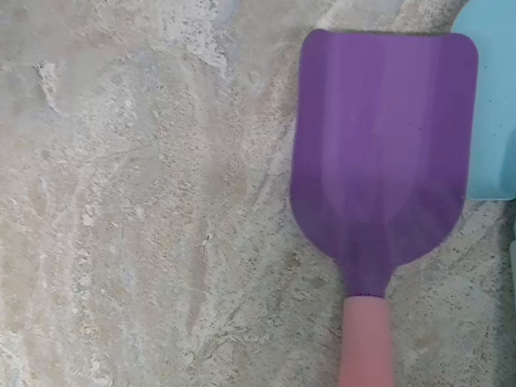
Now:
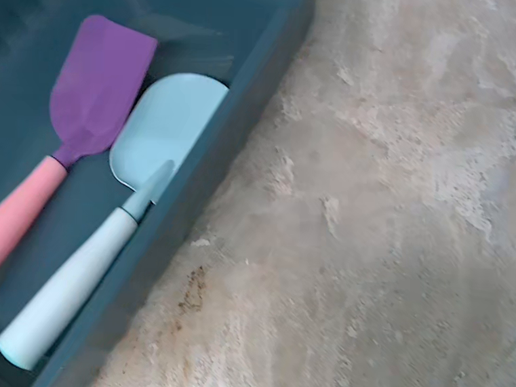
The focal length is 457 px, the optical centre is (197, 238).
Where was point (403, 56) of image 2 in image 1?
out of view
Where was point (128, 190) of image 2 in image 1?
out of view
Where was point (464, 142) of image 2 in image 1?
out of view
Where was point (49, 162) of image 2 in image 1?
out of view
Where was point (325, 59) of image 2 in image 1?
out of view
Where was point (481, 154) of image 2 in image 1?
out of view
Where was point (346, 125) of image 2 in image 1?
out of view
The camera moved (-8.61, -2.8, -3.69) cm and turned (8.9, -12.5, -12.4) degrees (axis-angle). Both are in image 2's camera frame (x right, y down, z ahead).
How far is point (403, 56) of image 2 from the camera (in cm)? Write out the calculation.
Match in image 1: out of view, so can't triangulate
Depth ≈ 28.7 cm
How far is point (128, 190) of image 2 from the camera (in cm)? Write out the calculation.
Match in image 1: out of view, so can't triangulate
Depth ≈ 29.1 cm
